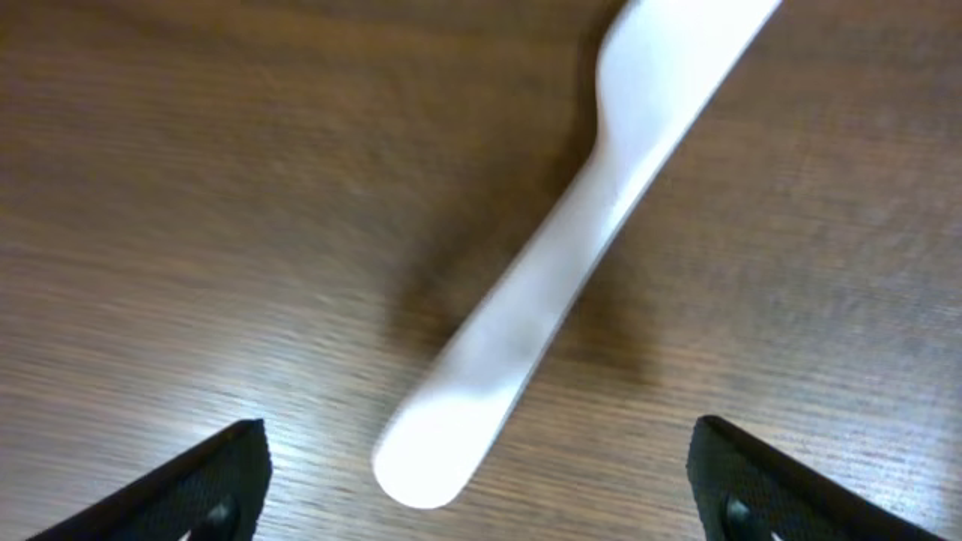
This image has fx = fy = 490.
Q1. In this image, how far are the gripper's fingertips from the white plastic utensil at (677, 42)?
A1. 9 cm

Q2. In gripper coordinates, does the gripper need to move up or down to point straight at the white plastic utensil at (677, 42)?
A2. up

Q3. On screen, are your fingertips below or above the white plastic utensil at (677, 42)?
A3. below

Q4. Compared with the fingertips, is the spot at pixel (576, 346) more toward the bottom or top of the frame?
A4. top

